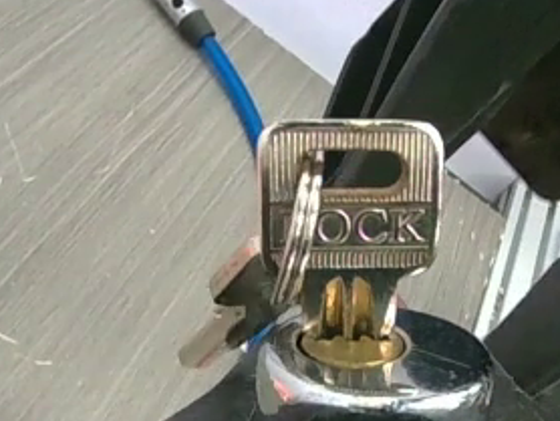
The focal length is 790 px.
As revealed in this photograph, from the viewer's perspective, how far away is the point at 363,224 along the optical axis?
0.274 feet

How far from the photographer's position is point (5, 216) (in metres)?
0.492

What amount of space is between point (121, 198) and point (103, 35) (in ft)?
0.498

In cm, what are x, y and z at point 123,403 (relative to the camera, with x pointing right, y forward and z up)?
(-8.7, 45.5, -11.0)

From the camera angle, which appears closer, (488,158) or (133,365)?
(133,365)

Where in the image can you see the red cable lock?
(373, 367)

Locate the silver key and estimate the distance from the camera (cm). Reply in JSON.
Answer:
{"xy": [349, 196], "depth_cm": 8.3}

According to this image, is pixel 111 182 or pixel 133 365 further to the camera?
pixel 111 182

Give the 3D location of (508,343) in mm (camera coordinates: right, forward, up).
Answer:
(48, 161, -28)

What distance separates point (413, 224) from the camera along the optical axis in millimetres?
85

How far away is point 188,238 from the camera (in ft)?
1.787

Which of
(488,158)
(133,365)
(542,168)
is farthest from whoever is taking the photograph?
(488,158)

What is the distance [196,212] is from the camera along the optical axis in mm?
561

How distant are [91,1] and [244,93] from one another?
13.4 cm

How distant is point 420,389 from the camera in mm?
81

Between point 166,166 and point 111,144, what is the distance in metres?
0.039

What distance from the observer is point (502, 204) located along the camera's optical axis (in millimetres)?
766

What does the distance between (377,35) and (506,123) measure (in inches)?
1.36

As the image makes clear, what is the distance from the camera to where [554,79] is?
0.153 meters
